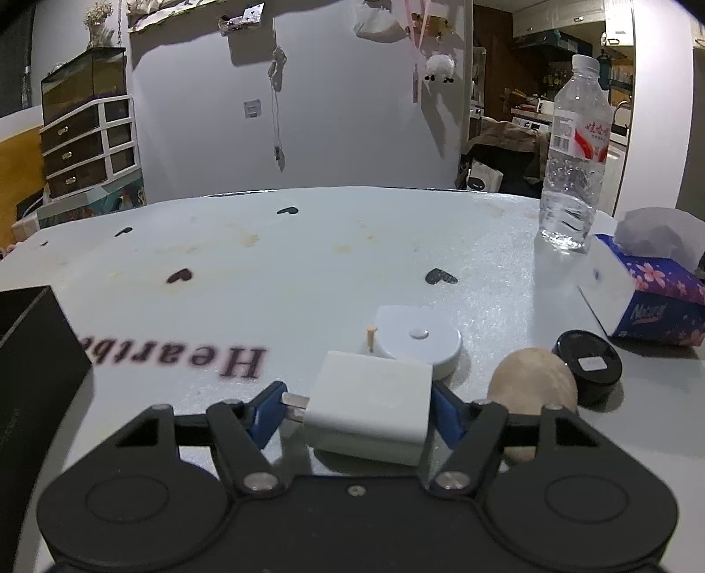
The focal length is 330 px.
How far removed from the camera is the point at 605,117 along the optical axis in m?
0.228

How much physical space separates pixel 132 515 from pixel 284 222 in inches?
13.98

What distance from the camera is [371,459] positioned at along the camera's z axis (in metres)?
0.138

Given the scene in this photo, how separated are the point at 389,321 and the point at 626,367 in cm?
17.5

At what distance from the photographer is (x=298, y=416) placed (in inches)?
5.25

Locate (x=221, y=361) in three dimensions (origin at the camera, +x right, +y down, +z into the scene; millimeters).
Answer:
(-86, 35, 189)

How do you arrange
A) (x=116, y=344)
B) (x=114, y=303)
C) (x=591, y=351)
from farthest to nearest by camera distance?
(x=114, y=303), (x=116, y=344), (x=591, y=351)

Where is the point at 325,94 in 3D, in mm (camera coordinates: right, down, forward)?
(-104, -640, 842)

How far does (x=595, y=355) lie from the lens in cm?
15.9

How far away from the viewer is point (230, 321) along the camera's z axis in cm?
22.1

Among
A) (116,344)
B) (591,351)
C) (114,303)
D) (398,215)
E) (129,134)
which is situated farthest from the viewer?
(129,134)

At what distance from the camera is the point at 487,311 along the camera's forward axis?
0.748 ft

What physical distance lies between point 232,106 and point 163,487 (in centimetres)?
110.9

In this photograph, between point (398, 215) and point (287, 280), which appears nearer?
point (287, 280)

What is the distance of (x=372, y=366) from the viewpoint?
150 millimetres

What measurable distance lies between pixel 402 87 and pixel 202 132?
2.167ft

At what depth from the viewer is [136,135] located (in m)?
0.858

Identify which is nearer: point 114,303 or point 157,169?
point 114,303

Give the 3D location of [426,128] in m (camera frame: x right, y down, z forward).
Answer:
(0.206, -0.550, 0.898)

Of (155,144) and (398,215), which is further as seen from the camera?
(155,144)

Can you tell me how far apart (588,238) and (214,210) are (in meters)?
0.501

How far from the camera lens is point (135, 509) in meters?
0.039

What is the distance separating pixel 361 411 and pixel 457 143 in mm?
1017
